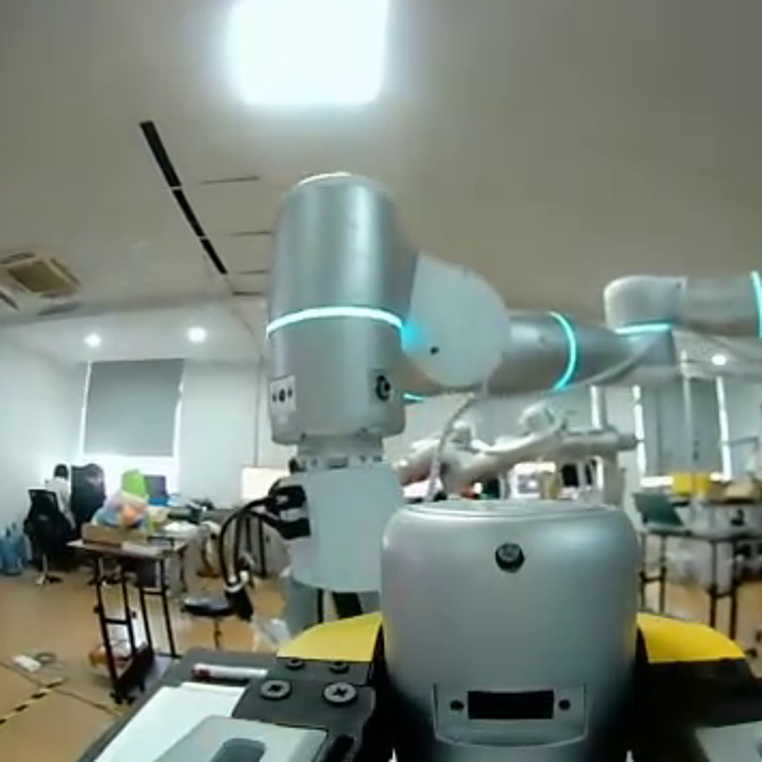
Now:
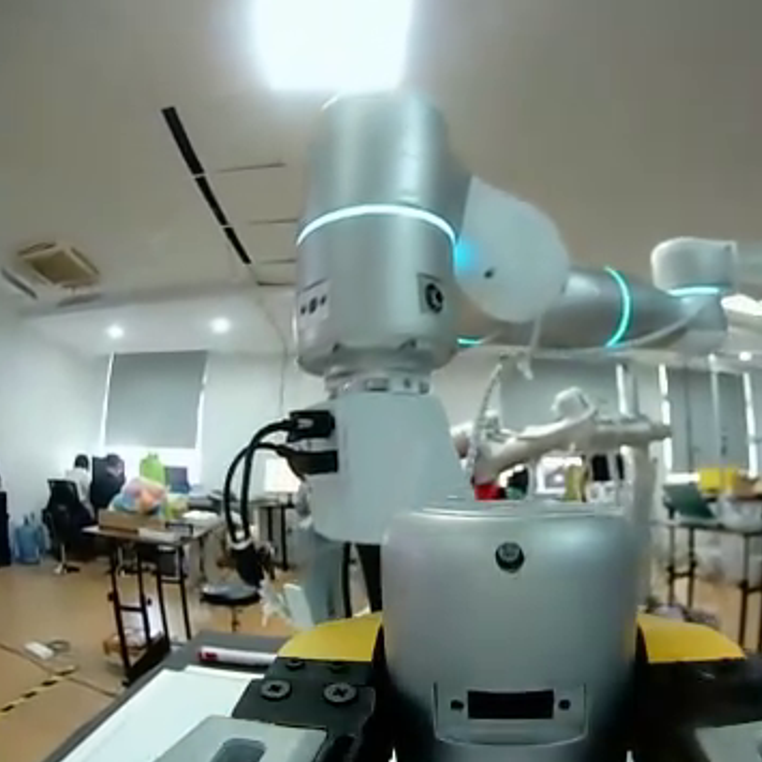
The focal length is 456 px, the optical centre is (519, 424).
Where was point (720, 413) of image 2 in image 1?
[692, 418]
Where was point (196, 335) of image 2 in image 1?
[173, 344]
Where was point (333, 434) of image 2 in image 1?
[305, 504]
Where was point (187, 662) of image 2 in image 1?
[182, 678]
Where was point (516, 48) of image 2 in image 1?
[488, 64]
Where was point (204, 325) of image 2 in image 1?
[181, 334]
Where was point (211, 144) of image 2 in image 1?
[188, 157]
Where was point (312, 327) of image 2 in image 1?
[282, 414]
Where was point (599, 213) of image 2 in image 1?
[570, 224]
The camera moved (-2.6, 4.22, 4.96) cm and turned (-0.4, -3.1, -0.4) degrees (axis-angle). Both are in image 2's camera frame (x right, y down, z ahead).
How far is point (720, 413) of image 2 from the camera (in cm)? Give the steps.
Match in image 1: (692, 418)
Lens distortion: too large to triangulate
Depth: about 470.5 cm
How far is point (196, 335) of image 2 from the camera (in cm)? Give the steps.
Match in image 1: (173, 344)
Lens distortion: too large to triangulate
Depth: about 382.6 cm
